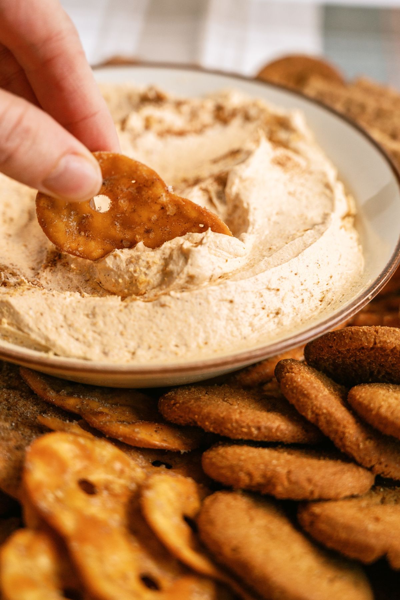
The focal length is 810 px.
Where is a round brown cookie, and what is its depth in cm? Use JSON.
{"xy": [286, 471], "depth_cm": 21.5}
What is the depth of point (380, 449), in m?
0.224
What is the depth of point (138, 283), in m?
0.252
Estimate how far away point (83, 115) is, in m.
0.279
